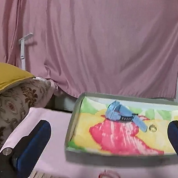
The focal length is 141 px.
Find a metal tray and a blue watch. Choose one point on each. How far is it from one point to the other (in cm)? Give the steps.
Metal tray: pixel (70, 127), depth ≈ 24.7 cm
Blue watch: pixel (120, 113), depth ≈ 33.8 cm
Offset across the image ≈ 10.1 cm
Depth offset = 33.8 − 24.7 = 9.1 cm
Distance = √(offset across the image² + depth offset²) = √(10.1² + 9.1²) = 13.6 cm
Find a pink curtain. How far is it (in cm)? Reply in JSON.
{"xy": [77, 25], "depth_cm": 114.0}
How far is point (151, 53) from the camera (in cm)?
122.7
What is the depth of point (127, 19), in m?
1.127
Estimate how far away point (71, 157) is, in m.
0.193
